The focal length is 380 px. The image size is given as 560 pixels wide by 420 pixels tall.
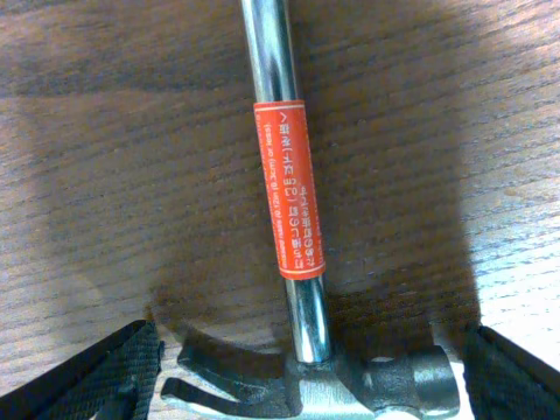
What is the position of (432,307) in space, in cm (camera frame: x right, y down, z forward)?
(3.8, 2.4, 9.1)

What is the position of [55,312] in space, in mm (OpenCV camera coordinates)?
(-57, 26, 102)

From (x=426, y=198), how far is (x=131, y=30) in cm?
7.3

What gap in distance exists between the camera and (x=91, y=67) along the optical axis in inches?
3.33

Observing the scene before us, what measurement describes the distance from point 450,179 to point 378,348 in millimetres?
46

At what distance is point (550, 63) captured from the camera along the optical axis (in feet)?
0.243

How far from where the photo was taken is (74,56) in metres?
0.085

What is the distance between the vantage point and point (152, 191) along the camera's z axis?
0.298 feet

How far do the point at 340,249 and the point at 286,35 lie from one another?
48 millimetres

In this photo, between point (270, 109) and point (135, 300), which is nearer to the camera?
point (270, 109)

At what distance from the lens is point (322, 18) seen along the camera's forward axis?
0.253ft

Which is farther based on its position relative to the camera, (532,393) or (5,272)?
(5,272)

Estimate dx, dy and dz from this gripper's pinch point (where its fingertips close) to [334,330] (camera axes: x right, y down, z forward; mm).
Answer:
(6, -3, 0)

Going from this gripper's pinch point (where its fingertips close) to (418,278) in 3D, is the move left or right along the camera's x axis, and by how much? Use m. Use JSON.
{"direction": "right", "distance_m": 0.026}

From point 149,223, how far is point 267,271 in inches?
1.19

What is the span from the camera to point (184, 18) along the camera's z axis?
8.0 centimetres

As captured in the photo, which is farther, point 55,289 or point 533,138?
point 55,289

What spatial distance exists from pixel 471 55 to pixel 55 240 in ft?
0.343

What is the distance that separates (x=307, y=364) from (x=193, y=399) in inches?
1.13

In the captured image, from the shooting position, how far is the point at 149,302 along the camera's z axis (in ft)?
0.324

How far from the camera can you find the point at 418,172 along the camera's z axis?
3.26 inches

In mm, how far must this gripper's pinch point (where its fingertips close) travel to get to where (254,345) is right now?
14

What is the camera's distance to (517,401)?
0.068 meters

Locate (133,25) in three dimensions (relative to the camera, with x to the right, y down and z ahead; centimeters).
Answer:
(-3.0, -3.9, 8.1)
